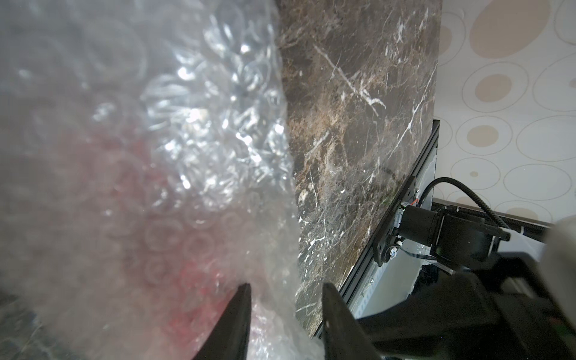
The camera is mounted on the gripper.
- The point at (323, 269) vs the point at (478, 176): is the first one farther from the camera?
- No
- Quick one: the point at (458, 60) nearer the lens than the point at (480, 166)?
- Yes
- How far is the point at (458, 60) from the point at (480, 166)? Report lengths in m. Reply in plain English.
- The point at (458, 60) and the point at (480, 166) sit about 0.281 metres from each other.
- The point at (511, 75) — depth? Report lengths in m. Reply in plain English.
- The point at (511, 75) appears at a camera distance of 0.422 metres.
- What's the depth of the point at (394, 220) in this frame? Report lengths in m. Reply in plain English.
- The point at (394, 220) appears at a camera distance of 0.392 metres.
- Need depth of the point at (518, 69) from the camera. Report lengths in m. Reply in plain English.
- The point at (518, 69) is at a depth of 0.411 metres.
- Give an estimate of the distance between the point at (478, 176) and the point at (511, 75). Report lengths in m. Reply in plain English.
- The direct distance between the point at (478, 176) and the point at (511, 75) works out to 0.259 metres.
